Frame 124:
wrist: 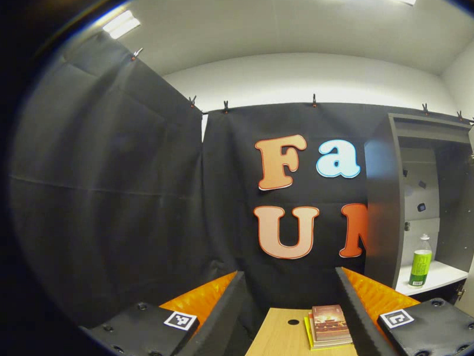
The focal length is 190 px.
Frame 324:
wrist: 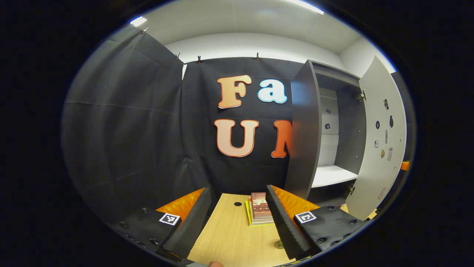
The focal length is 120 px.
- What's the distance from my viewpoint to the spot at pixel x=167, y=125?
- 73.8cm.
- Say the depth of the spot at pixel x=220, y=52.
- 94.8cm.
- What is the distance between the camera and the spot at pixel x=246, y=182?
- 91.7cm.
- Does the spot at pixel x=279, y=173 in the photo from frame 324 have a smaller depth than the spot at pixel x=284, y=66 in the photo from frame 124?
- Yes.
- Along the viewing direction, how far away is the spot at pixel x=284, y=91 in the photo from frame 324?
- 84.9cm.
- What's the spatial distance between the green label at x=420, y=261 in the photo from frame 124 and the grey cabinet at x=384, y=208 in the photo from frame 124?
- 25.1cm.
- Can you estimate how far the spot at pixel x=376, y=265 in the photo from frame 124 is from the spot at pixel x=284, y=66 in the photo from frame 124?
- 213.7cm.
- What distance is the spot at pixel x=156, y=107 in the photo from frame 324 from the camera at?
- 62.2cm.
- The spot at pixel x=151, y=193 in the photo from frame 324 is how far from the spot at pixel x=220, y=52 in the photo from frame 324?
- 149.5cm.
